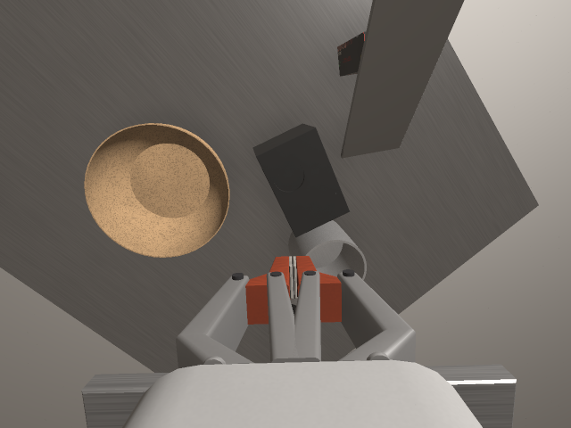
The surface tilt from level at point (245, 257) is 0°.
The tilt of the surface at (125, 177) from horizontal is 43°.
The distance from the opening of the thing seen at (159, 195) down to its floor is 65mm.
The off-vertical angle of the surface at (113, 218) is 15°.
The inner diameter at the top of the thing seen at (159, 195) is 154mm.
